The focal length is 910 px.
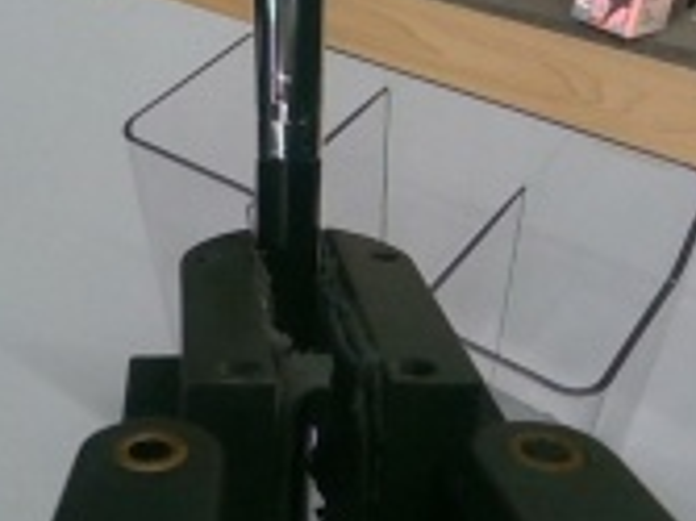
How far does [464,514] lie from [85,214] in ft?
1.003

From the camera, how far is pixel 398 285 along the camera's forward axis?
0.323 ft

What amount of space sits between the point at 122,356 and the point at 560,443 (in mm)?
244

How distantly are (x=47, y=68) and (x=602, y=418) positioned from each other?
333mm

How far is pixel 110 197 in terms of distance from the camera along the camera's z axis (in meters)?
0.363

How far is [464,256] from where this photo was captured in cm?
22.1

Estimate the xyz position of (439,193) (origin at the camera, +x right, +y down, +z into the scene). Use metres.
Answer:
(0.025, -0.019, 0.269)

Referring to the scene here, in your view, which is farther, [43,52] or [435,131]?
[43,52]

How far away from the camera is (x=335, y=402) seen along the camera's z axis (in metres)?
0.088

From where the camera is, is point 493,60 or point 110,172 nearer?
point 110,172

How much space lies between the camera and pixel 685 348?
1.010 feet

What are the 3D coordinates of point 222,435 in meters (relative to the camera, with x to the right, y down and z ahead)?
(-0.011, 0.015, 0.078)

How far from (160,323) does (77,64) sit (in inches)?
7.25

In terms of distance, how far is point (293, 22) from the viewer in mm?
93

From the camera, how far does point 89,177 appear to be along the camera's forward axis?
37.4 cm

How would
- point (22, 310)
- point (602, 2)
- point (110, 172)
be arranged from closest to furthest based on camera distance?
point (22, 310), point (110, 172), point (602, 2)

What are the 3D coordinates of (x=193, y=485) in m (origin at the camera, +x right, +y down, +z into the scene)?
(-0.012, 0.017, 0.067)

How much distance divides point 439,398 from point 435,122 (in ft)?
0.566

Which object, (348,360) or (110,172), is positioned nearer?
(348,360)

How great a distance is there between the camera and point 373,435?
8.0cm

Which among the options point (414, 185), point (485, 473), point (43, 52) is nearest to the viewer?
point (485, 473)

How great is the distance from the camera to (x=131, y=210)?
0.357 meters

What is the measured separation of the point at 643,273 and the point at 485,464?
0.601 feet
